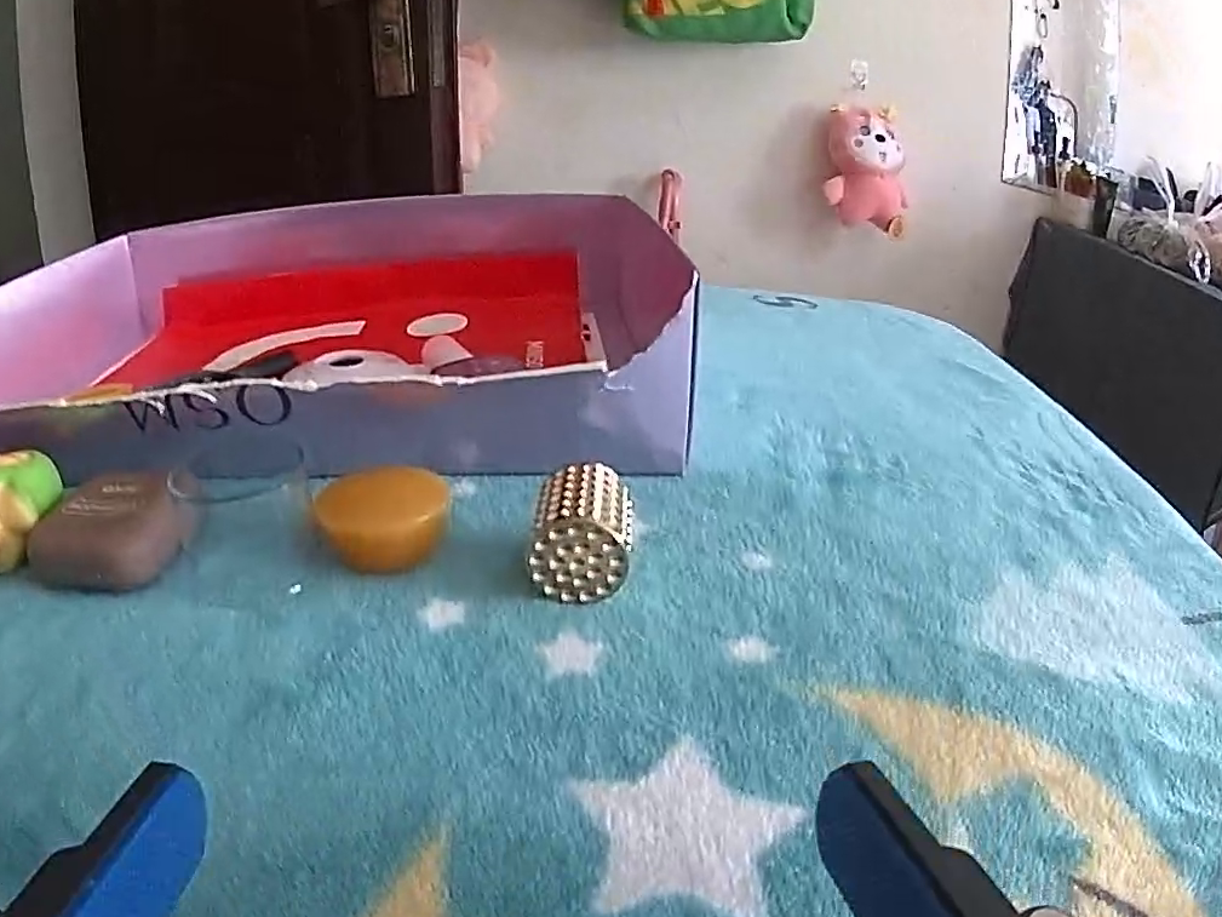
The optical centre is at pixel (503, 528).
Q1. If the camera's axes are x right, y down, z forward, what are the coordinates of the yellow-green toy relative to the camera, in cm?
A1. (-15.2, -1.6, 18.8)

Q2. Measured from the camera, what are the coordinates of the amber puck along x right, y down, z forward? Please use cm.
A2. (-3.3, -1.0, 18.9)

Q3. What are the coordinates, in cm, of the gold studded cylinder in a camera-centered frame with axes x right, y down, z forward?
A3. (1.7, -0.5, 17.3)

